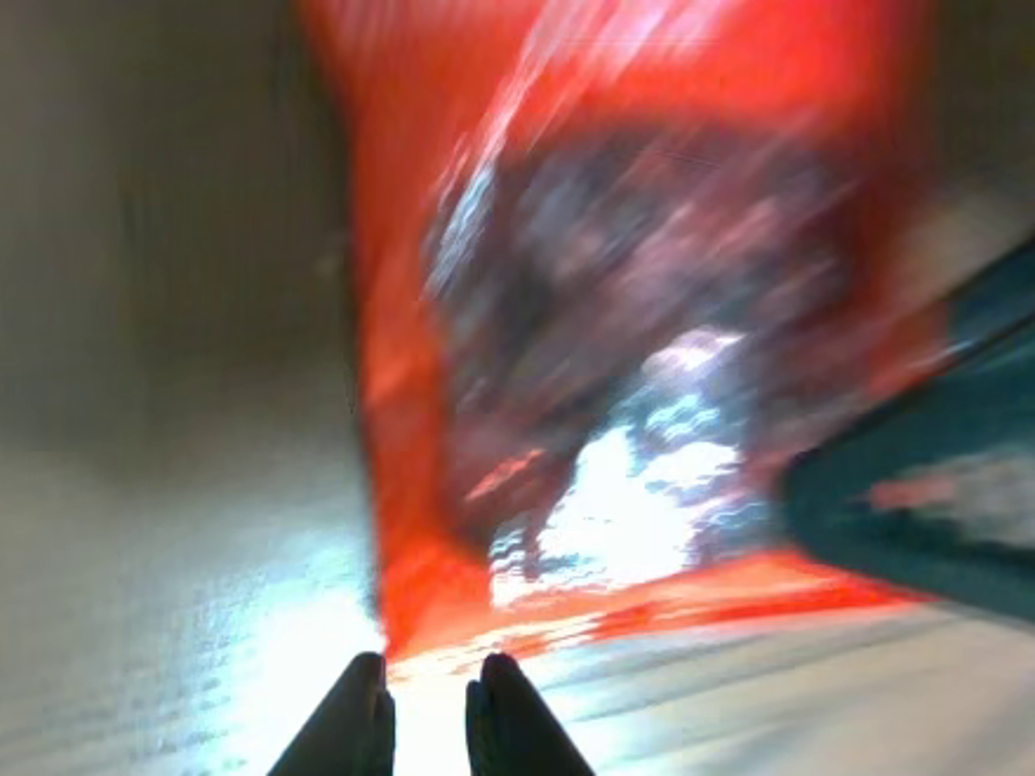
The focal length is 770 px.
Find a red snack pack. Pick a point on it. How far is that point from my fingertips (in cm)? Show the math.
Where the fingertips would meet: at (416, 694), depth ≈ 9.5 cm
Red snack pack: at (631, 156), depth ≈ 15.1 cm
Forward = object depth - fingertip depth = 15.1 - 9.5 = 5.6 cm
Right of the fingertips ≈ 4.2 cm
Down from the fingertips ≈ -8.7 cm
Total distance = sqrt(forward^2 + right^2 + down^2) = sqrt(5.6^2 + 4.2^2 + (-8.7)^2) = 11.2 cm
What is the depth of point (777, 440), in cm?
16.2
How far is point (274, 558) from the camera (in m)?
0.160
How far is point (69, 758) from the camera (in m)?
0.158
